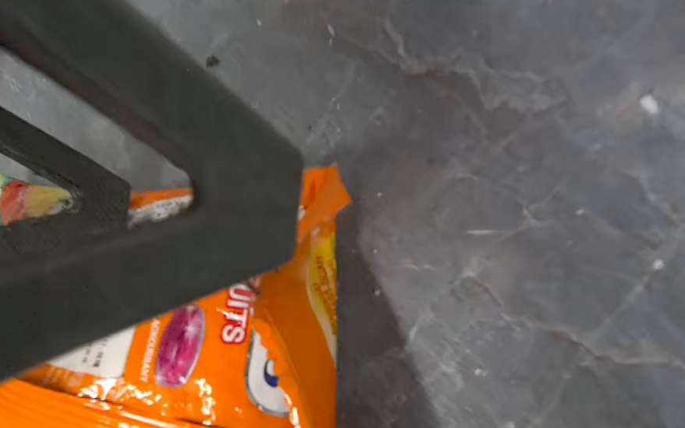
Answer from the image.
* **camera-to-spot at pixel column 479, row 47 distance:** 13.2 centimeters
* **depth to the spot at pixel column 676, row 233:** 10.8 centimeters
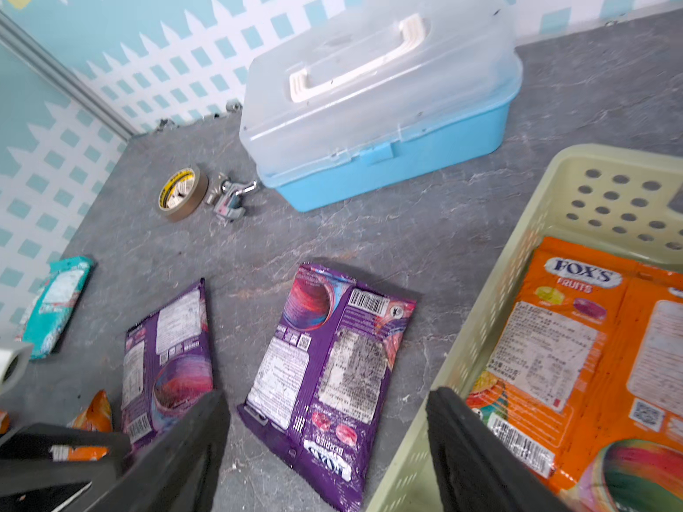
* **camera-to-spot at pixel column 309, row 459 distance:** 25.0 centimeters
* **depth to the spot at pixel column 125, row 392:** 33.9 centimeters
